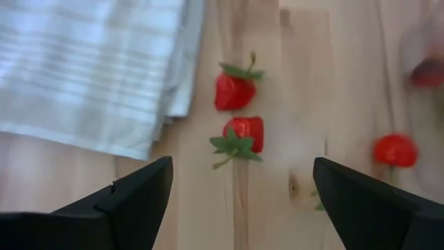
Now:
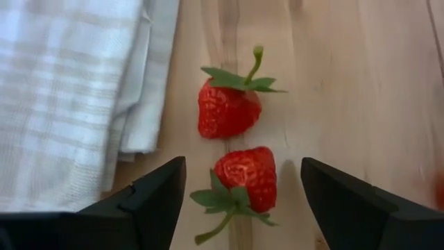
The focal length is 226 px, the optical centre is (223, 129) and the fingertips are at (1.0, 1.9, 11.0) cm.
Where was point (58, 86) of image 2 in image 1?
[127, 73]
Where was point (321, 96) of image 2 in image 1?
[299, 84]
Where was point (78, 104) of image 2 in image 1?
[141, 85]
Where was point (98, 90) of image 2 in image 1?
[153, 77]
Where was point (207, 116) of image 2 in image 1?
[220, 95]
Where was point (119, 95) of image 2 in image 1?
[166, 80]
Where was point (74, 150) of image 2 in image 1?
[137, 113]
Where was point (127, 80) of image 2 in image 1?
[171, 70]
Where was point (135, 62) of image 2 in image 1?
[176, 59]
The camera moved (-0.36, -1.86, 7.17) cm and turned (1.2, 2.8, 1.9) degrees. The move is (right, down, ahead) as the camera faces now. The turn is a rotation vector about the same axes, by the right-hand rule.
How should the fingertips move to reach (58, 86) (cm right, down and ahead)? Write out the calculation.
In image 1: (127, 73)
Lens distortion: small
Without the rotation = (127, 73) rotated by (-1.2, -2.8, -1.9) degrees = (112, 80)
Parallax in x = 112 - 58 = 54 px
Pixels from centre = 112 - 223 = -111 px
Depth = (focal length * move right - pixels from centre * move ahead) / parallax = (226 * (-0.36) - (-111) * 7.17) / 54 = (-81.36 - (-795.87)) / 54 = 714.51 / 54 = 13.2 cm
Right of the camera ≈ -9.8 cm
Down from the camera ≈ -2.5 cm
From the fingertips = (right, down, depth) - fingertips = (-9.8, -2.5, 13.2) - (1.0, 1.9, 11.0) = (-10.8, -4.4, 2.2) cm
If I closed now, would that point be between the fingertips? no
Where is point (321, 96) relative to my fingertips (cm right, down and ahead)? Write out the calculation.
In image 1: (299, 84)
Lens distortion: small
Without the rotation = (299, 84) rotated by (-1.2, -2.8, -1.9) degrees = (285, 87)
Parallax in x = 285 - 321 = -36 px
Pixels from centre = 285 - 223 = 62 px
Depth = (focal length * move right - pixels from centre * move ahead) / parallax = (226 * (-0.36) - 62 * 7.17) / (-36) = (-81.36 - 444.54) / (-36) = -525.9 / (-36) = 14.6 cm
Right of the camera = (x - centre x) * depth / focal length = (321 - 223) * 14.6 / 226 = 6.3 cm
Down from the camera = (y - centre y) * depth / focal length = (96 - 129) * 14.6 / 226 = -2.1 cm
From the fingertips = (right, down, depth) - fingertips = (6.3, -2.1, 14.6) - (1.0, 1.9, 11.0) = (5.3, -4.0, 3.6) cm
If I closed now, would that point be between the fingertips? no
